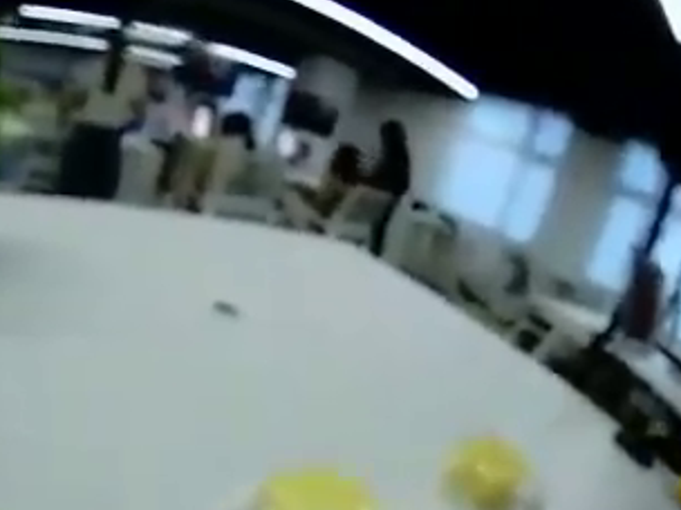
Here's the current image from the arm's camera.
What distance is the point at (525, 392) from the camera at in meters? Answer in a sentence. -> I'd say 0.748 m.
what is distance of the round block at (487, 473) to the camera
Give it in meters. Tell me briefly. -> 0.383 m, roughly.
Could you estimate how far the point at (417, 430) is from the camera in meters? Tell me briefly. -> About 0.487 m.
